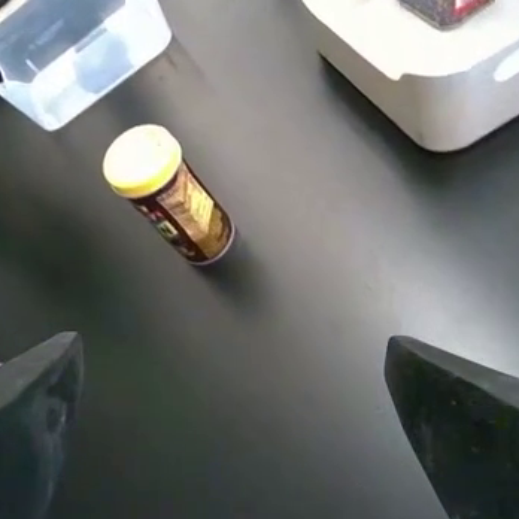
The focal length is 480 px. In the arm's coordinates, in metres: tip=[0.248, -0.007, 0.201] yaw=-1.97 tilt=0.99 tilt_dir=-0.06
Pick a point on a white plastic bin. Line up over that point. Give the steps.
White plastic bin: pixel (451, 81)
Where the gripper would land: (377, 480)
Error right in the image ≈ 0.088 m
Error up in the image ≈ 0.190 m
Image right, in the arm's axes = (cos(yaw), sin(yaw)) = (cos(-1.97), sin(-1.97)) = (-0.389, -0.921)
Image up, in the arm's axes = (-sin(yaw), cos(yaw)) = (0.921, -0.389)
Move = error right · image right + error up · image up = 0.088 · (-0.389, -0.921) + 0.190 · (0.921, -0.389) = (0.141, -0.155) m
Goal = tip + move = (0.248, -0.007) + (0.141, -0.155) = (0.389, -0.162) m
Length of the move = √(0.141² + (-0.155)²) = 0.210 m
Lined up already (within 0.02 m)? 0.210 ≥ 0.02, so no
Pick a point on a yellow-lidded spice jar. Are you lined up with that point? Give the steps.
Yellow-lidded spice jar: pixel (146, 170)
Where the gripper would land: (377, 480)
Error right in the image ≈ -0.087 m
Error up in the image ≈ 0.165 m
Image right, in the arm's axes = (cos(yaw), sin(yaw)) = (cos(-1.97), sin(-1.97)) = (-0.389, -0.921)
Image up, in the arm's axes = (-sin(yaw), cos(yaw)) = (0.921, -0.389)
Move = error right · image right + error up · image up = -0.087 · (-0.389, -0.921) + 0.165 · (0.921, -0.389) = (0.186, 0.016) m
Goal = tip + move = (0.248, -0.007) + (0.186, 0.016) = (0.434, 0.009) m
Length of the move = √(0.186² + 0.016²) = 0.187 m
Lined up (within 0.02 m)? 0.187 ≥ 0.02, so no
